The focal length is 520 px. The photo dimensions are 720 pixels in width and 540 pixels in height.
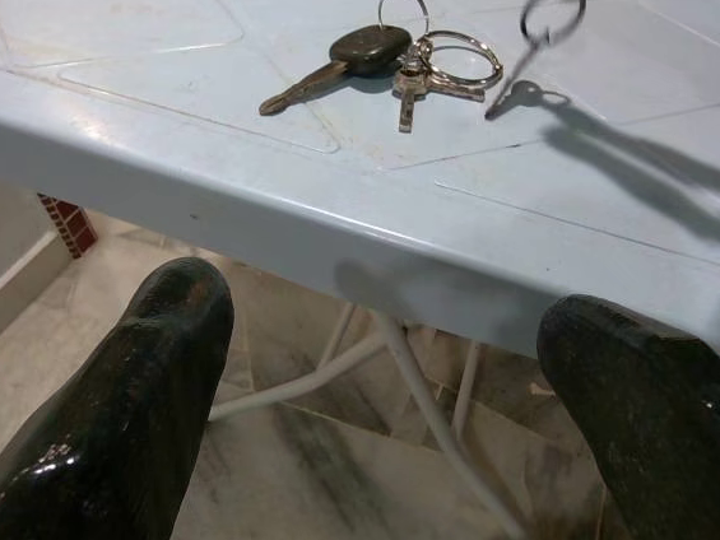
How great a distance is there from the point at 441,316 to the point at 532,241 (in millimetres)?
40

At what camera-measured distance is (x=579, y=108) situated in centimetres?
22.9

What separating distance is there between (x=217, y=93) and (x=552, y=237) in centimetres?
15.2

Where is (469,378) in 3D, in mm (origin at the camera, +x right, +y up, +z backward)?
(178, -177, -839)

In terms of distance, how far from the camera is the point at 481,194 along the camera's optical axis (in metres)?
0.192

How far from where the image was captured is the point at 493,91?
0.768ft

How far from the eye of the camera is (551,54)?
0.258 metres

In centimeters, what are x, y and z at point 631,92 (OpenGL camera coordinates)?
(12.6, 8.3, -24.1)

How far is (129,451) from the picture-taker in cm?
5.9

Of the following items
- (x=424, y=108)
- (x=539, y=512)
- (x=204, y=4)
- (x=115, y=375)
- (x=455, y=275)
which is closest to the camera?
(x=115, y=375)

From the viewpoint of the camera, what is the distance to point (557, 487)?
84.7 cm

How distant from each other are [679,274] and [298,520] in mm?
785

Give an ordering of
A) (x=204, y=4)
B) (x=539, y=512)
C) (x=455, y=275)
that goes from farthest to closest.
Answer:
1. (x=539, y=512)
2. (x=204, y=4)
3. (x=455, y=275)

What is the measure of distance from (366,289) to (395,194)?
37 mm

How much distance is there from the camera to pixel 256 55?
0.807ft

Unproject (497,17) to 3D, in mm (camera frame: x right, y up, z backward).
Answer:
(74, 137, -280)

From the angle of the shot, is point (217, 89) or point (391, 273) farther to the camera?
point (217, 89)

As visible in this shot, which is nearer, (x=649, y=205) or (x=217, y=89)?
(x=649, y=205)

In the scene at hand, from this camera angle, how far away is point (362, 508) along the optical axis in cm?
82.8

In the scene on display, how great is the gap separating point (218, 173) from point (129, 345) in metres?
0.136

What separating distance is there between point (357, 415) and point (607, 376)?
85.1cm

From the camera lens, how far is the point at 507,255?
0.174 metres
